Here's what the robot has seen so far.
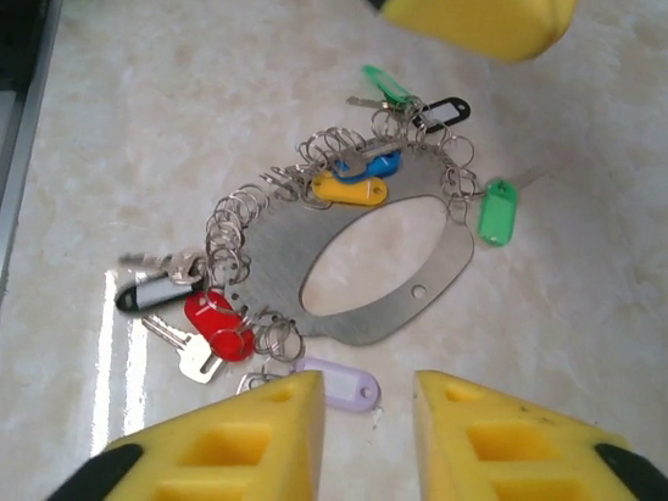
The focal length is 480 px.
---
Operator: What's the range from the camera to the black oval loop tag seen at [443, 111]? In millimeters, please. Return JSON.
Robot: {"result_mm": 357}
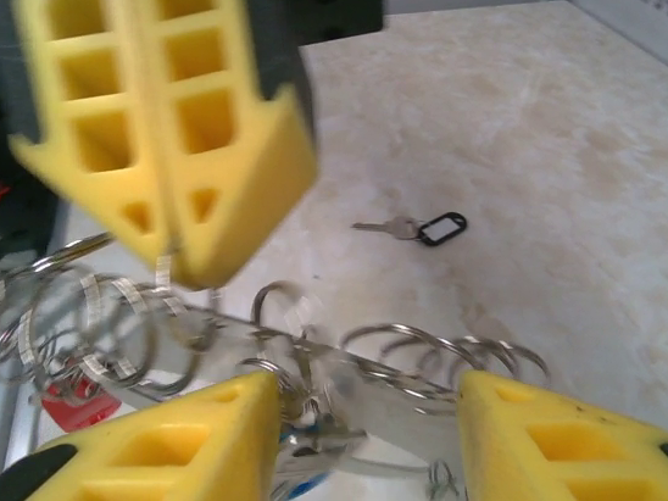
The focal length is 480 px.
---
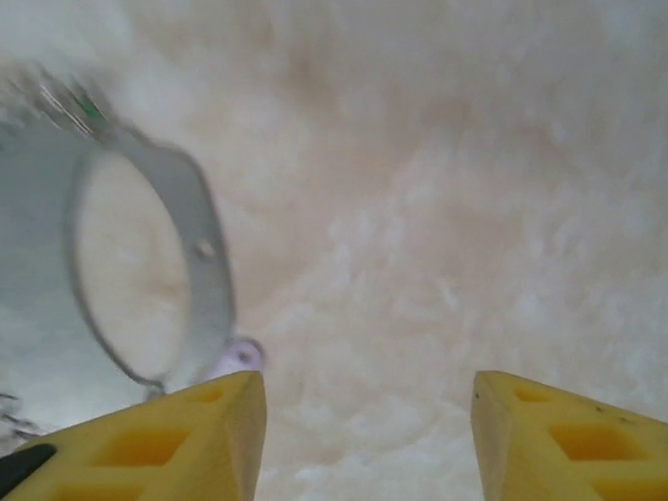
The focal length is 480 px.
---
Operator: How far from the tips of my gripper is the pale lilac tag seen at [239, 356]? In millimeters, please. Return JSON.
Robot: {"result_mm": 167}
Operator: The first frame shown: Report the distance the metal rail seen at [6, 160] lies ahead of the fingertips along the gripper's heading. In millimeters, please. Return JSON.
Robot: {"result_mm": 231}
